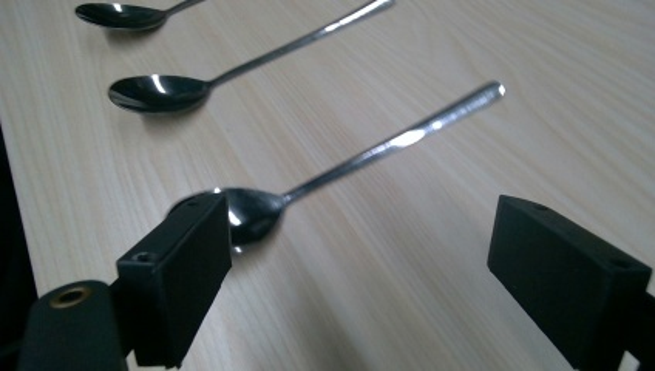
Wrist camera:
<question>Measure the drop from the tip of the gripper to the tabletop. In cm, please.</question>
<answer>4.5 centimetres</answer>
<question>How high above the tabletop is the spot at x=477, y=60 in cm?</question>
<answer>0.0 centimetres</answer>
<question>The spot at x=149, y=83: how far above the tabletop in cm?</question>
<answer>1.5 centimetres</answer>
